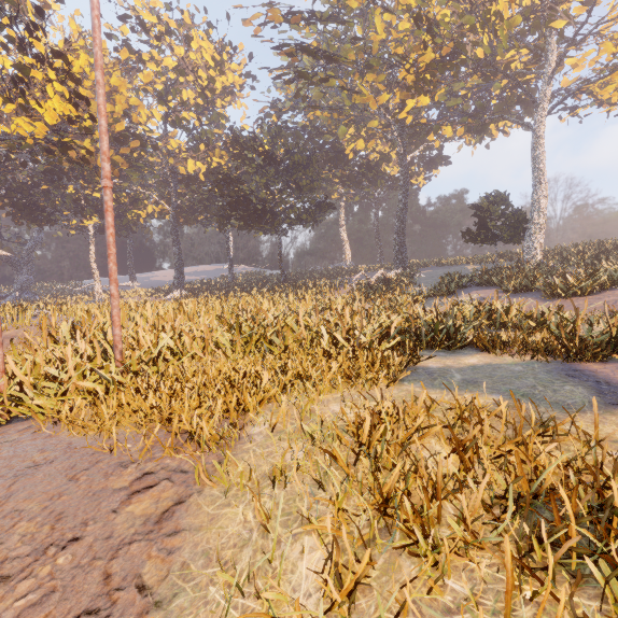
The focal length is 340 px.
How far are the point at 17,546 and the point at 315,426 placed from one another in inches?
113

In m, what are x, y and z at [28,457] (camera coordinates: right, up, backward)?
(-3.70, -1.95, -4.63)

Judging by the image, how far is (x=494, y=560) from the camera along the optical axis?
2.29 m

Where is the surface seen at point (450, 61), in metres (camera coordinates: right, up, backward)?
(10.70, 18.64, -25.58)

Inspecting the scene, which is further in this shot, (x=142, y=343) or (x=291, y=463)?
(x=142, y=343)

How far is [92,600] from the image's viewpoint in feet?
8.48

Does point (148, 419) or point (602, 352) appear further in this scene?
point (602, 352)

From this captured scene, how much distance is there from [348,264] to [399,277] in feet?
73.1

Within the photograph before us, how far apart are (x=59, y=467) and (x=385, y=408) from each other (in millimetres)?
4005

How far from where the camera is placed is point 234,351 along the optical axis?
26.1ft

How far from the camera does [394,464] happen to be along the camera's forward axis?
128 inches

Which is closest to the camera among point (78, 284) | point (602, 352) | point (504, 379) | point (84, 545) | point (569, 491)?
point (569, 491)

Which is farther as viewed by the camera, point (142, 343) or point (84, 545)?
point (142, 343)

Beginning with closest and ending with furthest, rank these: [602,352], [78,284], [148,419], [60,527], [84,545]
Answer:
[84,545]
[60,527]
[148,419]
[602,352]
[78,284]

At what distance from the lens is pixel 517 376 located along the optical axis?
19.9 ft

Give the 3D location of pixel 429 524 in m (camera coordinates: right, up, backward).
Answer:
(0.86, -1.55, -2.48)

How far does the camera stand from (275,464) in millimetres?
3690

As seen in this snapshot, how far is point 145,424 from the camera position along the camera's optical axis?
16.3 ft

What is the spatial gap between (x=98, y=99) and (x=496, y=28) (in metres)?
28.2

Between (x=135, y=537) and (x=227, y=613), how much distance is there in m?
1.35

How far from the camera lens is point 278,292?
3146 centimetres

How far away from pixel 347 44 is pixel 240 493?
3574 centimetres

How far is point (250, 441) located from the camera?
4180mm
